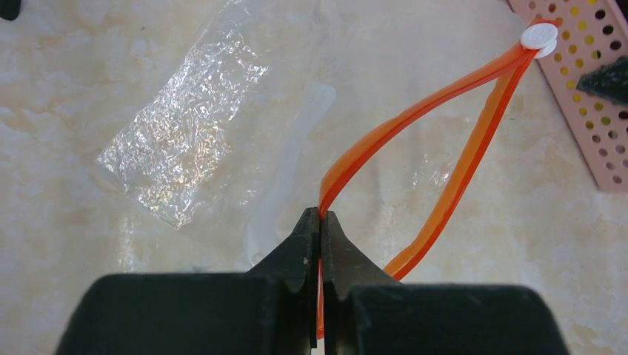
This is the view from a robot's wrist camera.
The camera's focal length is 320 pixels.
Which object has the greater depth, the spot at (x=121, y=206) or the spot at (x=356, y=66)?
The spot at (x=356, y=66).
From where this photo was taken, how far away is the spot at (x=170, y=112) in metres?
0.279 meters.
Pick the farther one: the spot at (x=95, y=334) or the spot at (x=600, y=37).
The spot at (x=600, y=37).
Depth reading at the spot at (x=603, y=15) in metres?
0.274 meters.
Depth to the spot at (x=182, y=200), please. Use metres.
0.271 meters.
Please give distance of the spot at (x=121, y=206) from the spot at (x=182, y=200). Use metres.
0.048 meters.
